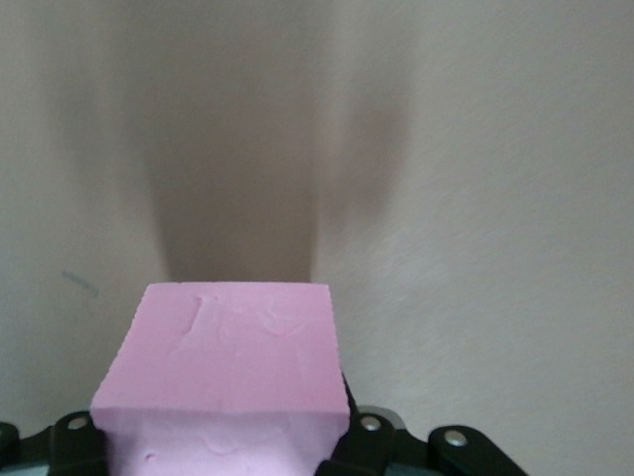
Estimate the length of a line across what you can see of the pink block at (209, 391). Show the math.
Physical size ~ 6.0 cm
Edge pixels: (97, 391), (344, 391)
Size in the image = 344 - 97 = 247 px
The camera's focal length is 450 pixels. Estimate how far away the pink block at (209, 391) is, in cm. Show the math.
Depth = focal length * physical size / size in the image = 450 * 6.0 / 247 = 10.9 cm
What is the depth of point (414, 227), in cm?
18.3
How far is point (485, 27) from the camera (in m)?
0.155
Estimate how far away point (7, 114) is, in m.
0.194
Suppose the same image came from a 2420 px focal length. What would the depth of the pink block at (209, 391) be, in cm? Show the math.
Depth = focal length * physical size / size in the image = 2420 * 6.0 / 247 = 58.8 cm
